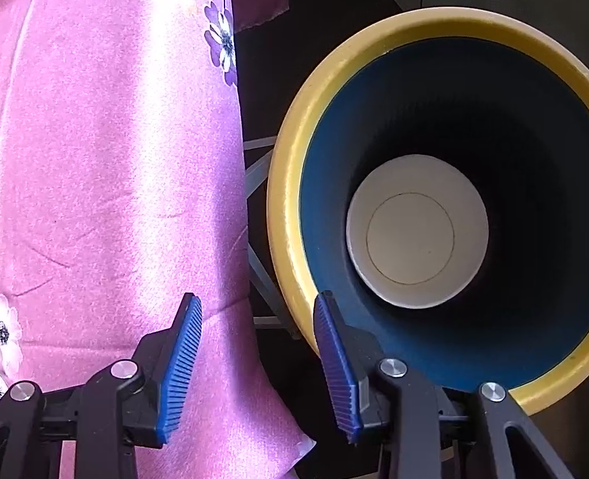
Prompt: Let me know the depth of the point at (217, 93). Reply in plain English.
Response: Looks like 21.1 cm.

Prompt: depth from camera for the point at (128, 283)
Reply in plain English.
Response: Maybe 14.0 cm.

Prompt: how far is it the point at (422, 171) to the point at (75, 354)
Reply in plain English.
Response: Best guess: 29.5 cm.

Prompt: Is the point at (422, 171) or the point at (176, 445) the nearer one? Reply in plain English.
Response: The point at (176, 445) is nearer.

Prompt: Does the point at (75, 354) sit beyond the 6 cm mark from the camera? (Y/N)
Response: Y

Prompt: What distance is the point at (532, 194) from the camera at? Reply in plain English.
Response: 22.8 cm.

